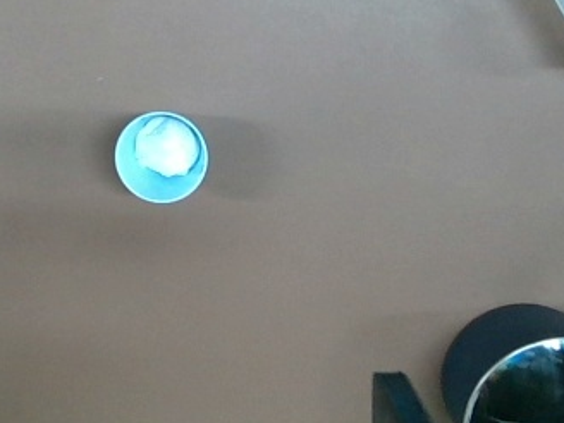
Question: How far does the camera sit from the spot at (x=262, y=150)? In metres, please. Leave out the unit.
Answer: 0.629

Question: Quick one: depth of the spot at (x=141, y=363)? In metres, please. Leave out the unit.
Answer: 0.681

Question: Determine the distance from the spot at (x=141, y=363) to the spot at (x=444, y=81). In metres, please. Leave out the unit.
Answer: 0.405

